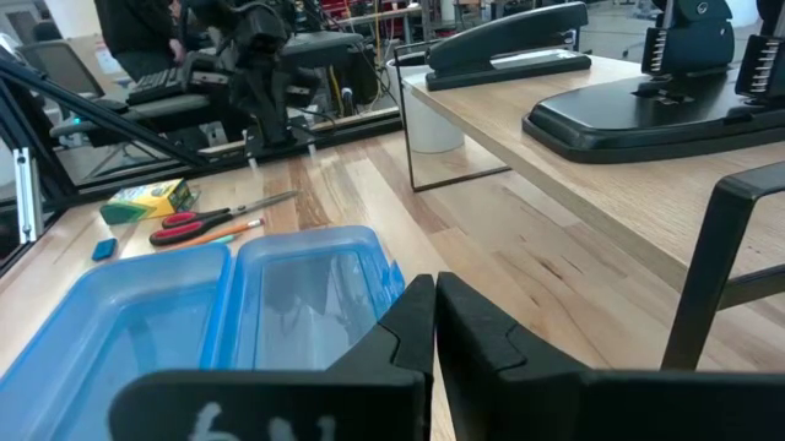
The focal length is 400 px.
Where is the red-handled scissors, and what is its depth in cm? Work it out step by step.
Position in the image: (187, 224)
Edges: (151, 235), (297, 194)
Span in the image = sqrt((297 - 151)^2 + (235 - 194)^2) = 152 px
Real span ≈ 19.8 cm
Distance from the camera = focal length * real span / span in the image = 400 * 19.8 / 152 = 52.1 cm
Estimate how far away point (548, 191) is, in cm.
19.4
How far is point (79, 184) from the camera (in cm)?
66.9
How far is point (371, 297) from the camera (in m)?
0.361
